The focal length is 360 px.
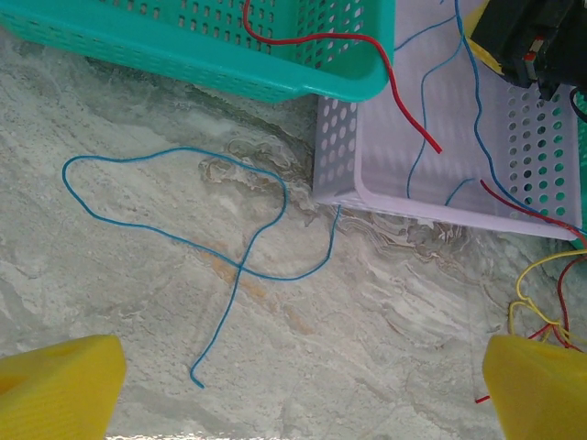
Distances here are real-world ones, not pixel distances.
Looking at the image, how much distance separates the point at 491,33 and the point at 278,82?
0.24m

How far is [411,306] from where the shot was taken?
344mm

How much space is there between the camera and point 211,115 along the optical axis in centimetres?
28.2

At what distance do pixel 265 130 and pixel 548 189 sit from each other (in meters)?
0.29

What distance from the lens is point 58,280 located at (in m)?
0.23

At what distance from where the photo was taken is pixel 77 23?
0.518ft

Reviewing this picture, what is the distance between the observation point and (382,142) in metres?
0.35

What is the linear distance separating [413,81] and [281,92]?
0.19m

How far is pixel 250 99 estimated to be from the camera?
0.30 metres

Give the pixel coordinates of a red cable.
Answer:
(396, 96)

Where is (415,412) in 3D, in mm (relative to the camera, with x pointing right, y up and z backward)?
(110, -179, -334)

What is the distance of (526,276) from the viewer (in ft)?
1.38

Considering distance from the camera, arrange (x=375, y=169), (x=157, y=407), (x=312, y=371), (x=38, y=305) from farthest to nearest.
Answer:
(x=375, y=169) → (x=312, y=371) → (x=157, y=407) → (x=38, y=305)

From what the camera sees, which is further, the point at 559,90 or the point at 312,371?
the point at 559,90

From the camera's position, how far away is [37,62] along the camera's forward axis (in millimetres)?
236

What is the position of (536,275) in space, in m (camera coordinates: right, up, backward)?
(0.285, -0.066, -0.427)

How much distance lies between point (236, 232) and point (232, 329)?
2.90 inches

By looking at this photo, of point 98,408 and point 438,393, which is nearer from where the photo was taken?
point 98,408
